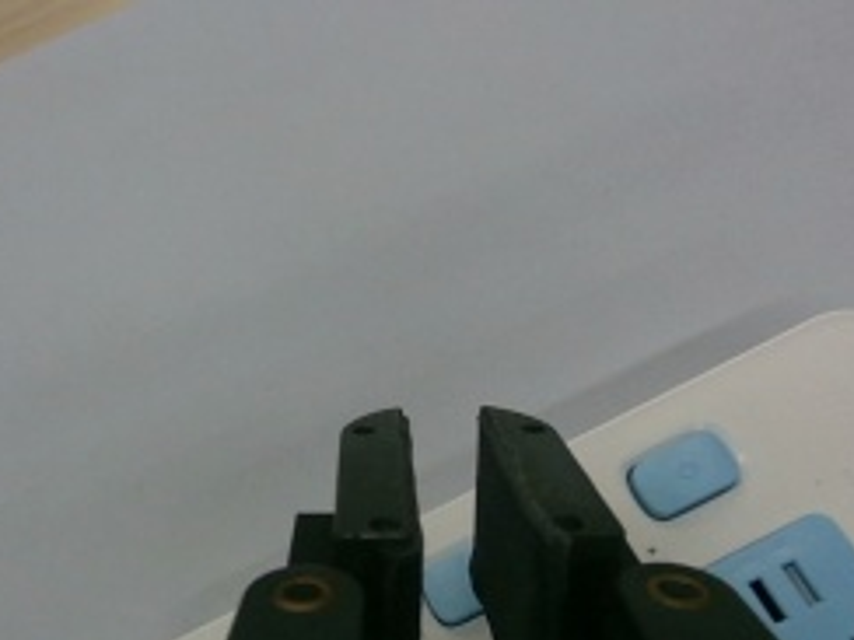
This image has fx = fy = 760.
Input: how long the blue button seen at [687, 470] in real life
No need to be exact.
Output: about 2 centimetres
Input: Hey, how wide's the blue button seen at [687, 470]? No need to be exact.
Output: about 1 centimetre
